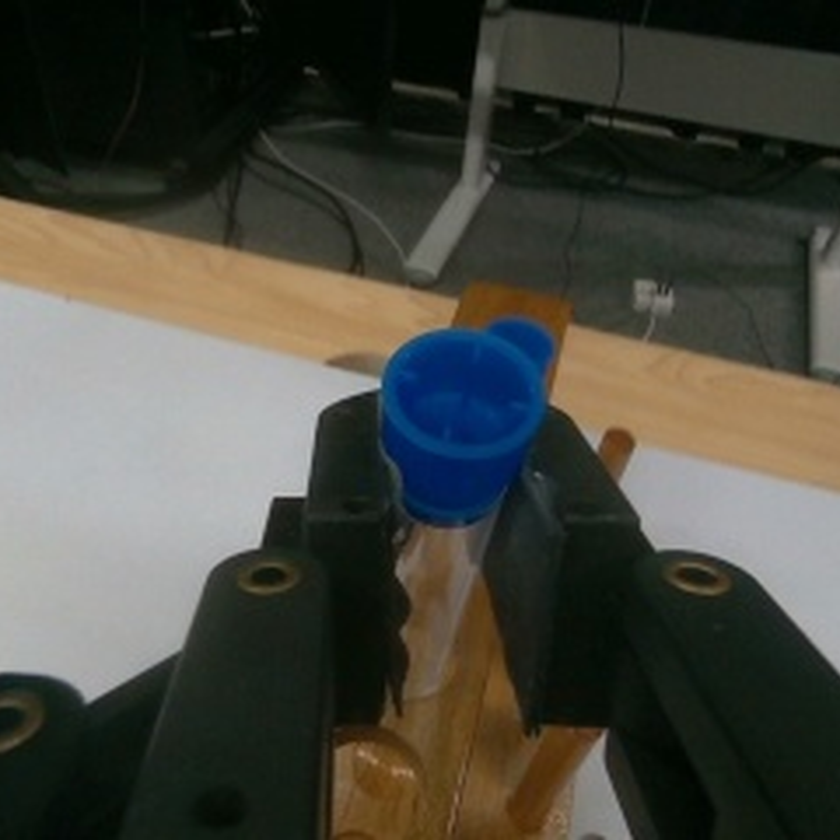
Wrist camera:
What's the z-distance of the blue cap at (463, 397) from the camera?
86mm
